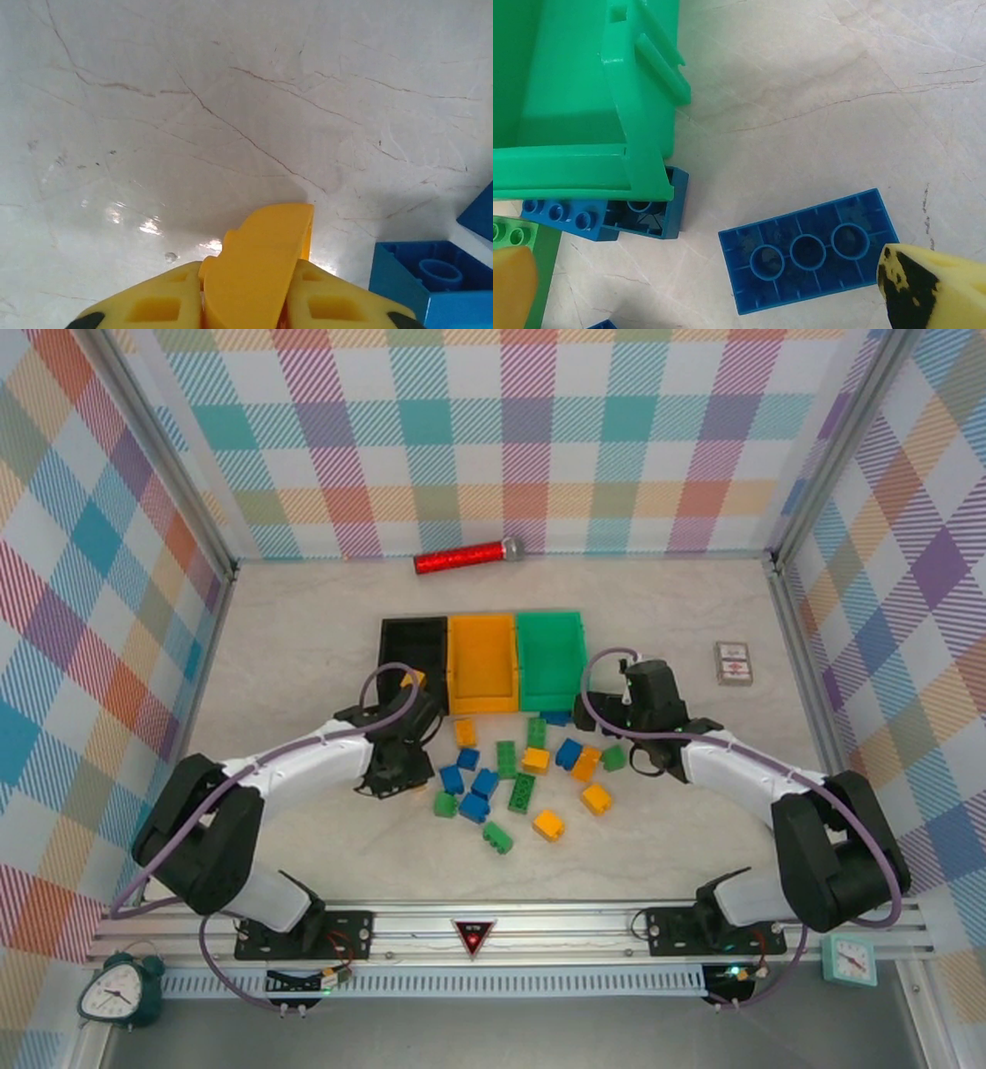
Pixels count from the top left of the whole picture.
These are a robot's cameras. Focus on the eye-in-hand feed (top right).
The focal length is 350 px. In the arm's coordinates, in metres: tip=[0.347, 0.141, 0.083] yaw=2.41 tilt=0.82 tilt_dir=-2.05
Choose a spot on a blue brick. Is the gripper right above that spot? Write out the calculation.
Blue brick: pixel (810, 251)
Where the gripper would land: (738, 259)
Offset right in the picture ≈ 0.028 m
Offset up in the picture ≈ 0.002 m
Picture right, in the arm's axes = (cos(yaw), sin(yaw)) = (cos(2.41), sin(2.41)) = (-0.744, 0.668)
Picture up, in the arm's axes = (-sin(yaw), cos(yaw)) = (-0.668, -0.744)
Move = offset right × picture right + offset up × picture up = 0.028 × (-0.744, 0.668) + 0.002 × (-0.668, -0.744) = (-0.022, 0.017) m
Goal = tip + move = (0.347, 0.141) + (-0.022, 0.017) = (0.325, 0.158) m
Length of the move = √((-0.022)² + 0.017²) = 0.028 m
Lined up (within 0.02 m)? 0.028 ≥ 0.02, so no
